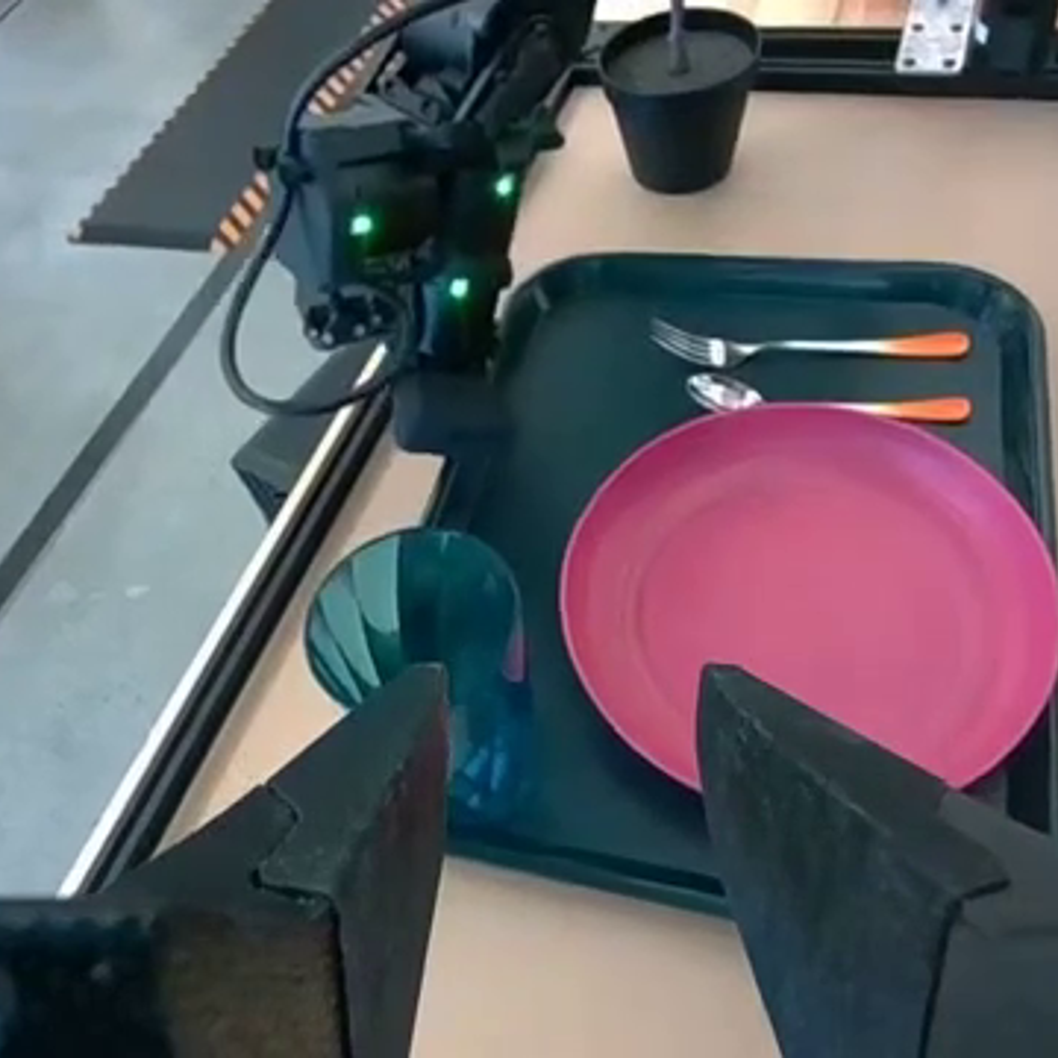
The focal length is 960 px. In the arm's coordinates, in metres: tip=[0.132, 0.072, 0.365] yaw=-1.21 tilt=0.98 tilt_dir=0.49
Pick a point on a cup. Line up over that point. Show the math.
Cup: pixel (415, 601)
Where the gripper would land: below the picture
Gap right in the picture ≈ -0.094 m
Gap up in the picture ≈ 0.180 m
Picture right, in the arm's axes = (cos(yaw), sin(yaw)) = (cos(-1.21), sin(-1.21)) = (0.353, -0.936)
Picture up, in the arm's axes = (-sin(yaw), cos(yaw)) = (0.936, 0.353)
Move = gap right · picture right + gap up · picture up = -0.094 · (0.353, -0.936) + 0.180 · (0.936, 0.353) = (0.135, 0.152) m
Target = tip + move = (0.132, 0.072) + (0.135, 0.152) = (0.267, 0.224) m
Length of the move = √(0.135² + 0.152²) = 0.203 m
Already lined up (within 0.02 m)? 0.203 ≥ 0.02, so no
